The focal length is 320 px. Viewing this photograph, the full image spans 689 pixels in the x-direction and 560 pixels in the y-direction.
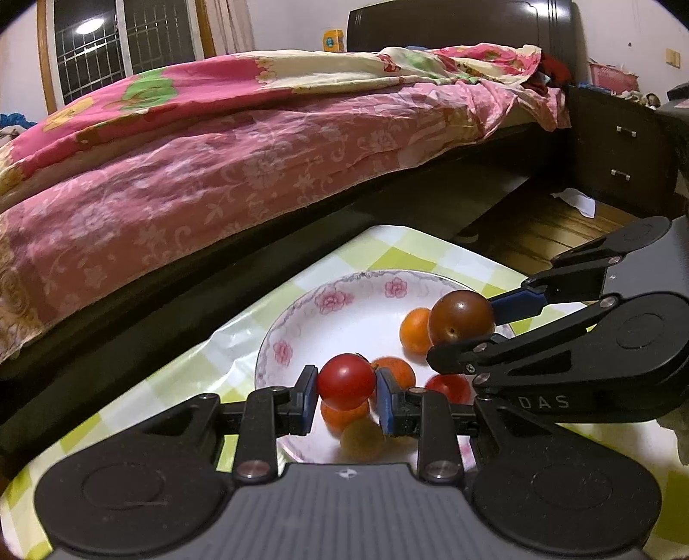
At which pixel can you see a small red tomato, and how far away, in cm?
(345, 379), 14.6 cm

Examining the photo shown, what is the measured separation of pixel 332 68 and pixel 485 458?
0.451 meters

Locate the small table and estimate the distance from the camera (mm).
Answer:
(142, 396), 218 mm

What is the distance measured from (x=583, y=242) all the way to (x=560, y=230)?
0.088 m

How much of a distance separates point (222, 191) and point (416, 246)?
0.209 metres

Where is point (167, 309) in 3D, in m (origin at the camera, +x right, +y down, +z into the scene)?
(-0.152, 0.009, 0.242)

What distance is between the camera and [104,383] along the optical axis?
0.699 ft

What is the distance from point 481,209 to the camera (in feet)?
1.966

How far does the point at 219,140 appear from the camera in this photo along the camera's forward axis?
25.0 cm

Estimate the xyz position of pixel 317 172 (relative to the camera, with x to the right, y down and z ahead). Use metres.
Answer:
(-0.030, -0.131, 0.313)

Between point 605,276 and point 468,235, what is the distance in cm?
79.9

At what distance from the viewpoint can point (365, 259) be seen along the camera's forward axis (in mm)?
332

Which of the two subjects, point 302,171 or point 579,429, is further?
point 302,171

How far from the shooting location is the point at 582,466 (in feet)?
0.153

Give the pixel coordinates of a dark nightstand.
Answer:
(616, 155)

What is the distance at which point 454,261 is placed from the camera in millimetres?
322

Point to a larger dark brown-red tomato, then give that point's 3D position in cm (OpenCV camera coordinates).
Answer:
[462, 316], at (6.1, 1.0, 16.0)

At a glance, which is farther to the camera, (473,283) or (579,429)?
(473,283)

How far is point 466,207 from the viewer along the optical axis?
54.5 cm

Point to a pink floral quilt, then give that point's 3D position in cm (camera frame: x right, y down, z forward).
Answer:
[206,163], at (-12.0, -11.6, 24.1)

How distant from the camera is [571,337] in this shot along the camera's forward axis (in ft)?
0.316

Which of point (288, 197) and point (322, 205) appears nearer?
point (288, 197)
